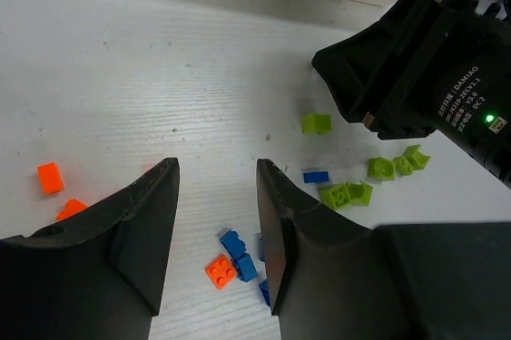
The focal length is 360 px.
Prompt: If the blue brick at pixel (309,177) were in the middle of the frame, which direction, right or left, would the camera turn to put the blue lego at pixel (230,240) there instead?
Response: left

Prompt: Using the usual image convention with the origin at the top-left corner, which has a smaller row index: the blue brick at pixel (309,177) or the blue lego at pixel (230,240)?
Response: the blue brick

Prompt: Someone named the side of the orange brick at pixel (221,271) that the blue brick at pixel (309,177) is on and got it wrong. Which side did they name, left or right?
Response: left

